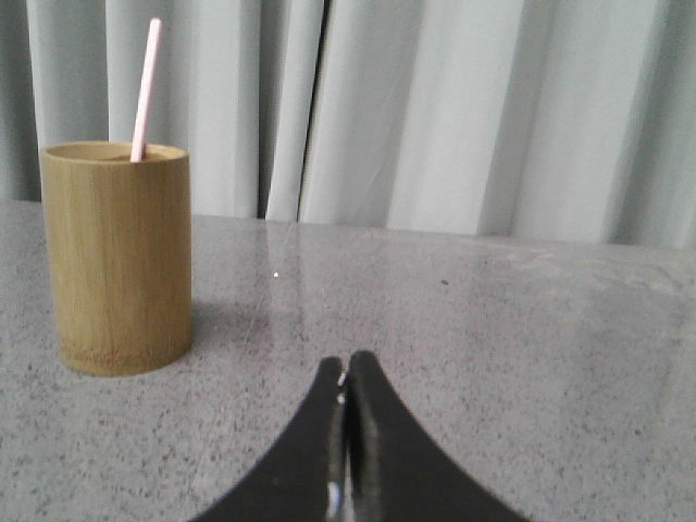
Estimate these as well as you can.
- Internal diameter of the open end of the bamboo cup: 3.1 inches
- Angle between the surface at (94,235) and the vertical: 1°
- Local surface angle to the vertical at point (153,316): 3°
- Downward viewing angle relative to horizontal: 19°
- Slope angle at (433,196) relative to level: 90°
